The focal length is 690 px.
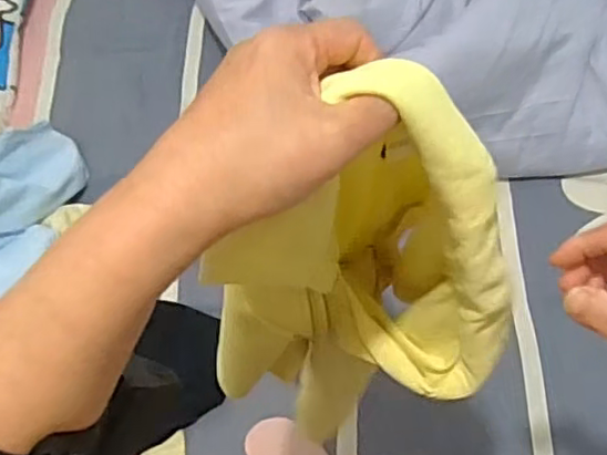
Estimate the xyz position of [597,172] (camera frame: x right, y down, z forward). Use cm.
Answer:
(42.6, -7.9, 94.7)

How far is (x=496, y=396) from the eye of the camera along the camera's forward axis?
34.10 inches

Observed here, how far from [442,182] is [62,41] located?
1084mm

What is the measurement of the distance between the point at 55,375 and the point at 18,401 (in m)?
0.013

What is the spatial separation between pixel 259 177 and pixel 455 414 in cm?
70.3

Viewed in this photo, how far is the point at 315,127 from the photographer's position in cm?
25.7

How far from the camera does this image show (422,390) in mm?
446

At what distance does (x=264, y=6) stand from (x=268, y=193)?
775 millimetres

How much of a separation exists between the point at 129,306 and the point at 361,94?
4.49 inches

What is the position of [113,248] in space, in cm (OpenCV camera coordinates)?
(-6.2, 0.6, 24.7)

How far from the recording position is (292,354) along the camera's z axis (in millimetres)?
535

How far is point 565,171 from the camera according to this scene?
947mm

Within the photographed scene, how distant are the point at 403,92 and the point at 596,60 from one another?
2.480 feet

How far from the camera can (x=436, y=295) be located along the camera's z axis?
418 millimetres

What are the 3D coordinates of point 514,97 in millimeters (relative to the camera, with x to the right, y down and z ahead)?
(290, -177, 901)

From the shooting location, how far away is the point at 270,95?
0.258 m

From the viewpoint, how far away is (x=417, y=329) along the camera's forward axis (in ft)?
1.469

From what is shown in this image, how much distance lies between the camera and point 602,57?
0.903 metres
